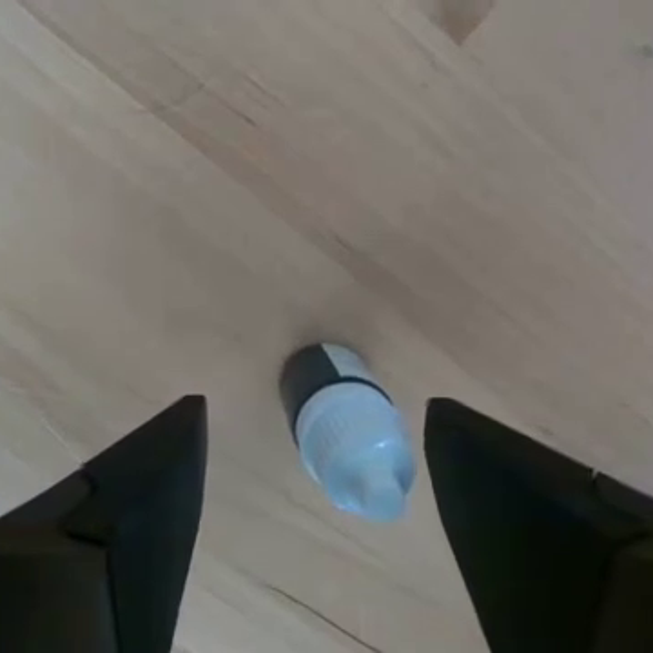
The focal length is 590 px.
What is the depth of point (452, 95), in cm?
11.4
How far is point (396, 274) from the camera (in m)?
0.122
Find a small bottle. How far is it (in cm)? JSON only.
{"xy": [345, 416], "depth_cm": 9.3}
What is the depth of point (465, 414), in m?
0.097
